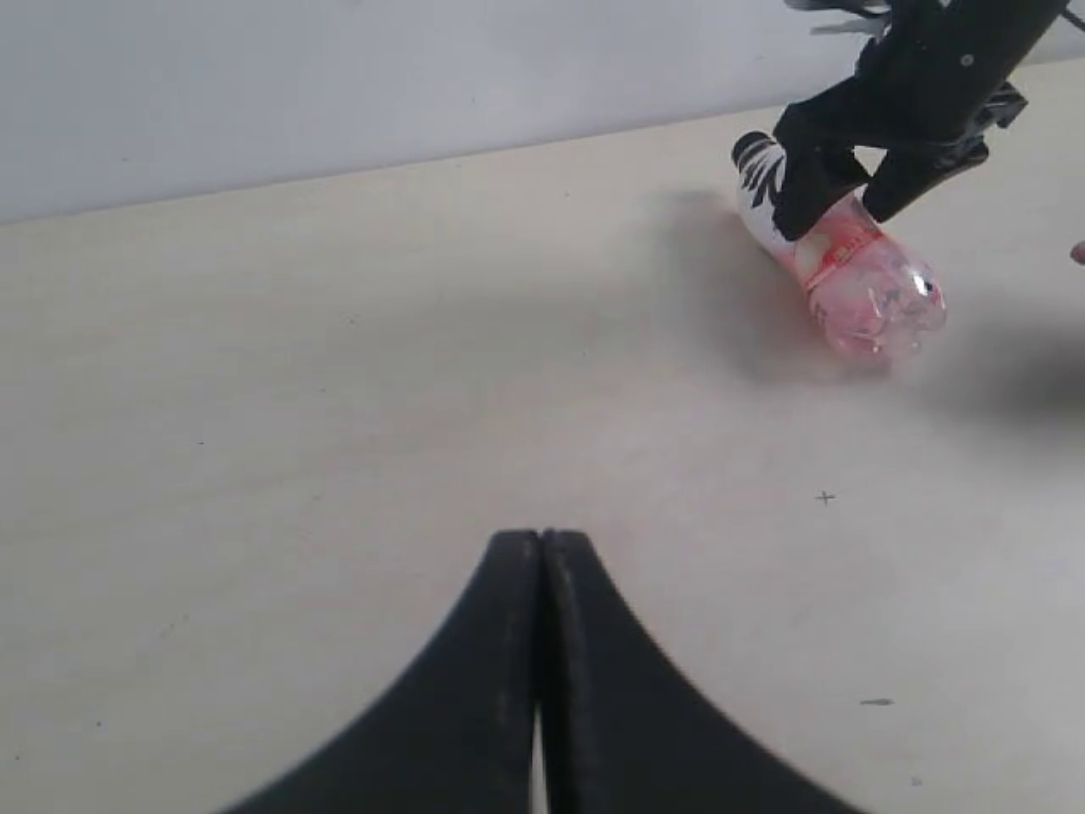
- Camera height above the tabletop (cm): 34.8
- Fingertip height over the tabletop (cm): 24.1
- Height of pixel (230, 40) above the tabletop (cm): 10.9
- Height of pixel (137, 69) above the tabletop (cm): 9.6
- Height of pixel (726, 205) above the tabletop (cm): 0.0
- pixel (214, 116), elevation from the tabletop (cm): 5.7
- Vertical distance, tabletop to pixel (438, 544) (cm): 0.0
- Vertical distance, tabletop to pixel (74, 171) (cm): 3.0
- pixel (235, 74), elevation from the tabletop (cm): 8.5
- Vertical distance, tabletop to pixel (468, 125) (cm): 2.2
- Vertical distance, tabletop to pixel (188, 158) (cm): 2.8
